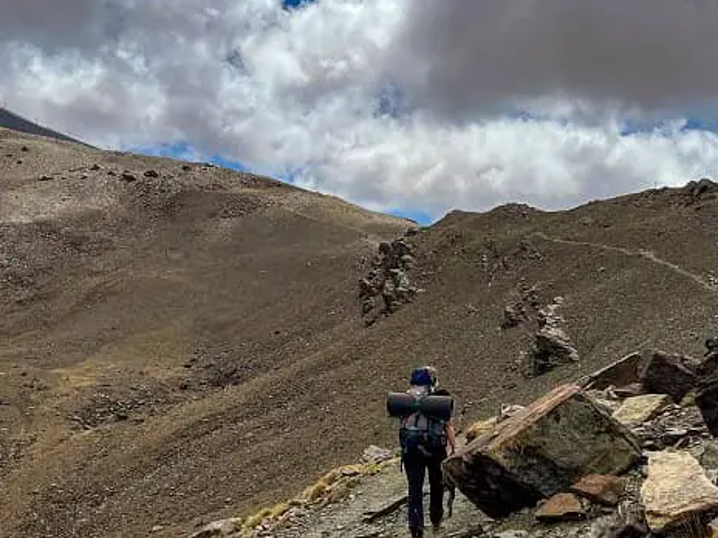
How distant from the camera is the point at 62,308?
61.0 metres

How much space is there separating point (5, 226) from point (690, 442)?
241 feet

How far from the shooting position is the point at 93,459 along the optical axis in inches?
1323

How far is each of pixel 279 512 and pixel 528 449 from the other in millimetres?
7766

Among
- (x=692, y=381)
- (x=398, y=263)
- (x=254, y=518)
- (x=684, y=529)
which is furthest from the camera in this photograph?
(x=398, y=263)

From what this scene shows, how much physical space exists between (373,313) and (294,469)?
17.5 meters

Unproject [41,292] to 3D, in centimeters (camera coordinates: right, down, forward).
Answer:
(-2342, 178, 6481)

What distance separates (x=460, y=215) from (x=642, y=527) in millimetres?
41795

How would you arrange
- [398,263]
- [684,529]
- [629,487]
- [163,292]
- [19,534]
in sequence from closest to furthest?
[684,529], [629,487], [19,534], [398,263], [163,292]

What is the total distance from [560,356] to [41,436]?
22.1 m

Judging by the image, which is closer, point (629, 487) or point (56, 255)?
point (629, 487)

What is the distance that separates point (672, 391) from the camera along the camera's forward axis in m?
15.6

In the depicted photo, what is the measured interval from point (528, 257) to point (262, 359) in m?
14.3

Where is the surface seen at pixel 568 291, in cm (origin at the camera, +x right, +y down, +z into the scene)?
(786, 84, 3468)

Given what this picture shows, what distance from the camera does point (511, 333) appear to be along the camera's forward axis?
32.9 m

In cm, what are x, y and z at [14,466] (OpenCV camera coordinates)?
(-1344, 770, 3441)

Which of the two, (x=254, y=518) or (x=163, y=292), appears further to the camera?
(x=163, y=292)

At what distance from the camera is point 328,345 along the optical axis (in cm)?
4169

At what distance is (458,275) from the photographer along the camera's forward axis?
41496mm

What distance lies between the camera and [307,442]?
27908 millimetres

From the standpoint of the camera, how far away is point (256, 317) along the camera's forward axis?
54.2 m

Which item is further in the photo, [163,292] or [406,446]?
[163,292]

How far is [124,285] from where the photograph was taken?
206ft
